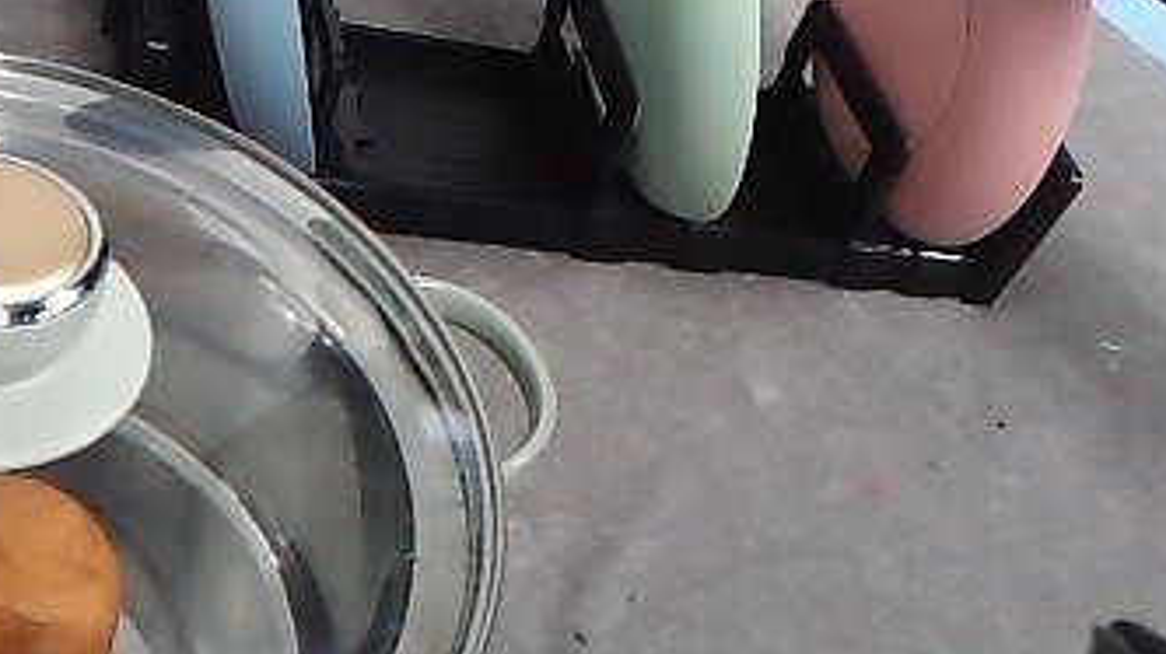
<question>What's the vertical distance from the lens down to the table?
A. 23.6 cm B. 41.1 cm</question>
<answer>B</answer>
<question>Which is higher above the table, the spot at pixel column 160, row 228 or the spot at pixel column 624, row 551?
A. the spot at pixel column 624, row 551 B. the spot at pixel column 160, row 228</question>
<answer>B</answer>
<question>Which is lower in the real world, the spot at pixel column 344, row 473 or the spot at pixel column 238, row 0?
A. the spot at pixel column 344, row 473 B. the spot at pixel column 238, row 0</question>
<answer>A</answer>
